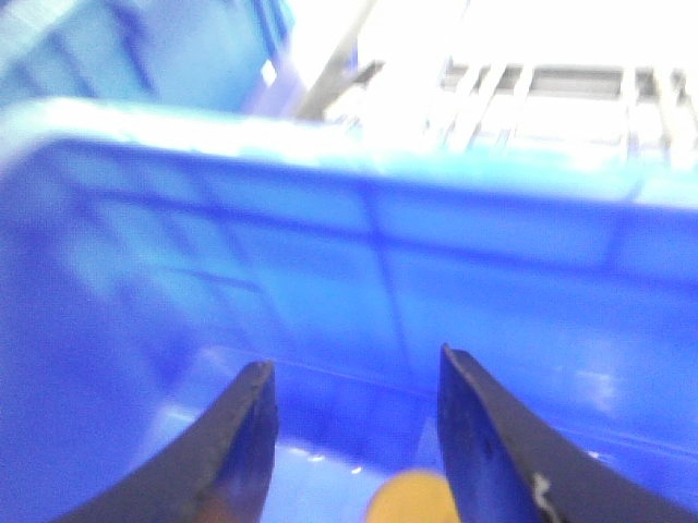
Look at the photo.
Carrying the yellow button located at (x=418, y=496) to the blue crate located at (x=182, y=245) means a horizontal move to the left in the frame.
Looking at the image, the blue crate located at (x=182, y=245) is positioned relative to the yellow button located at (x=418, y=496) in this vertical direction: up.
